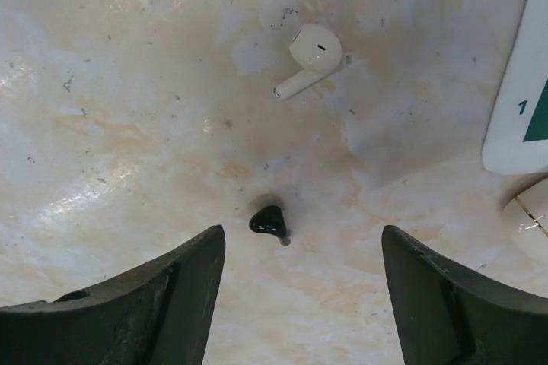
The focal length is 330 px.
Measured from the fingertips, the white earbud at pixel (315, 47) is 7.7cm away.
